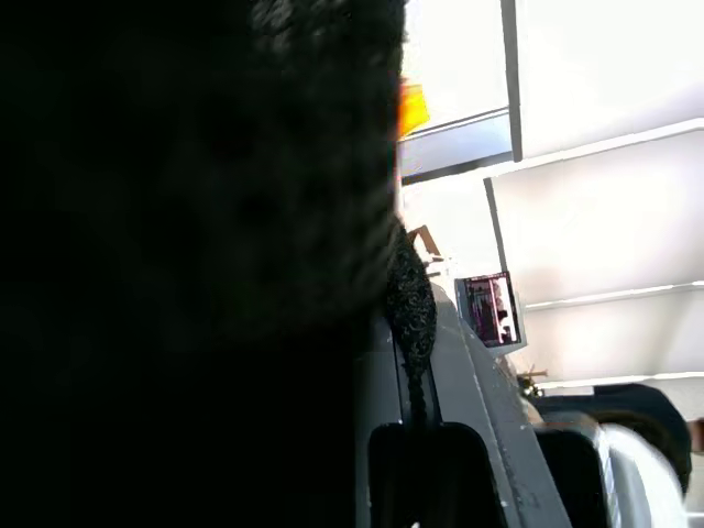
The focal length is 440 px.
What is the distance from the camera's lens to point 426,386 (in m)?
0.065

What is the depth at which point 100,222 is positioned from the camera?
53mm

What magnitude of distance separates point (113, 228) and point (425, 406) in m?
0.049

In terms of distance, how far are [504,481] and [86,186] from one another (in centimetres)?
6.4

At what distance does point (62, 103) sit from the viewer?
1.91 inches

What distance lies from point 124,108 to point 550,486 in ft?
0.241

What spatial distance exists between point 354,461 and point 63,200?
4.8 cm

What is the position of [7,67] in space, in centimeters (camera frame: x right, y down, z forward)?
(-3.7, -2.1, 4.6)

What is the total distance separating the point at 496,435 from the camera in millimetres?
61

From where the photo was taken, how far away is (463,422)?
6.0 cm

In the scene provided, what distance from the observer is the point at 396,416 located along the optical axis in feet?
0.199

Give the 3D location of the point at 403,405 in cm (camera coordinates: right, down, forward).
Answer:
(0.7, 2.0, 6.3)

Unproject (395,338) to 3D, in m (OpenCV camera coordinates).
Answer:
(0.007, 0.012, 0.071)

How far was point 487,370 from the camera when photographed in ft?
0.232

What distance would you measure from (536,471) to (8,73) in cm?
8.0

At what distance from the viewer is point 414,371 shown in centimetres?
6.7

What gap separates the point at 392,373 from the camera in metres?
0.066
